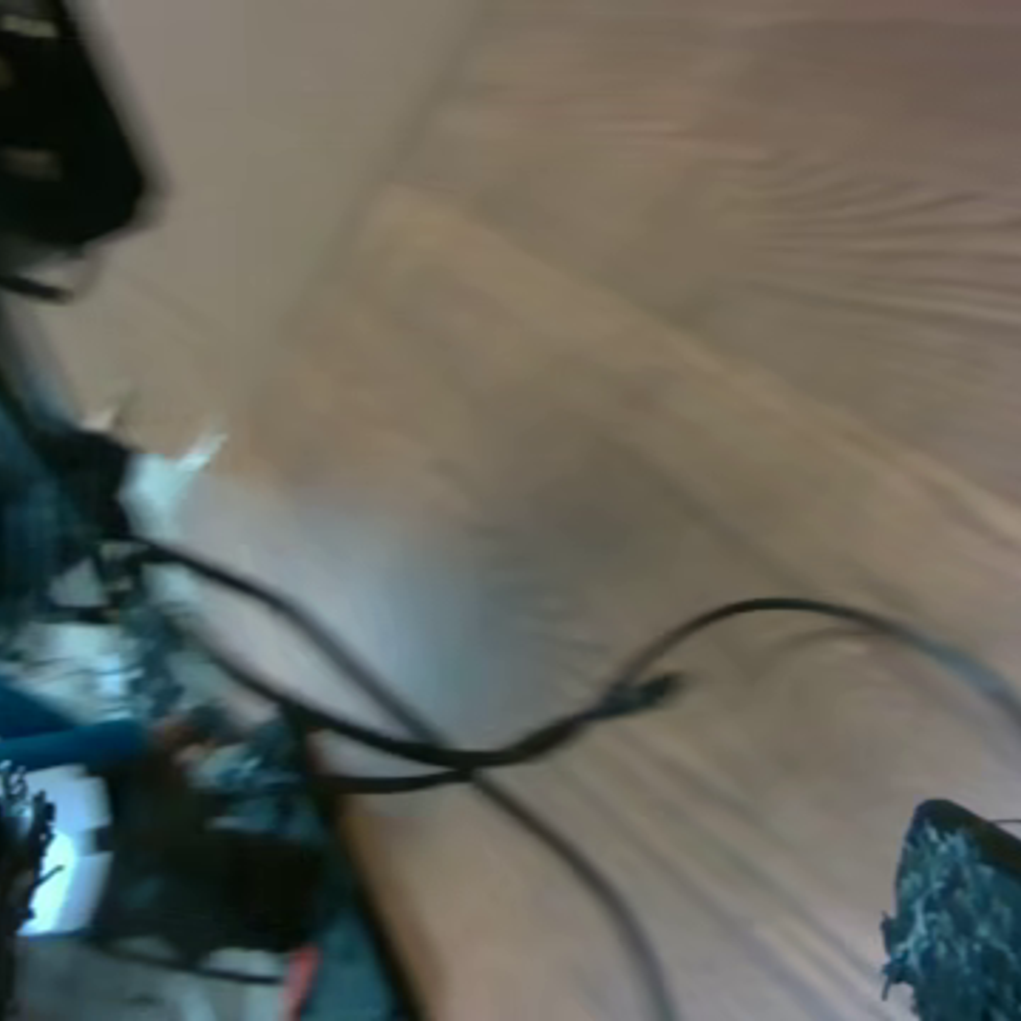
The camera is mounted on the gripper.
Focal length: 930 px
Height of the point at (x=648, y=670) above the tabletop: 0.0 cm.
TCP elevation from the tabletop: 30.1 cm.
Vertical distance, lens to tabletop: 37.2 cm.
